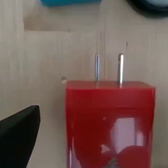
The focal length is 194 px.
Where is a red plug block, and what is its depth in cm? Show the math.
Location: (110, 132)
Endpoints: (66, 121), (152, 121)
Size in pixels = 152 - 66 = 86 px
Physical size ~ 4.3 cm
Depth = focal length * physical size / size in pixels = 194 * 4.3 / 86 = 9.7 cm
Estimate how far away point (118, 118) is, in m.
0.095
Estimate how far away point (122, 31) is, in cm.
11.7
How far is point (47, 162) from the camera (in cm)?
12.2
